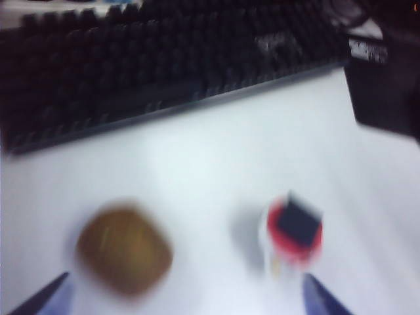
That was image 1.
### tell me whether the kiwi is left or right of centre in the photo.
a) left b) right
a)

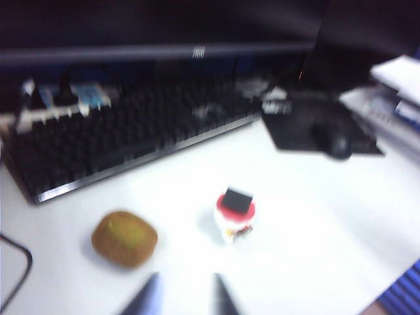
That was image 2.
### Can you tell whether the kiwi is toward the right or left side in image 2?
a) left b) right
a)

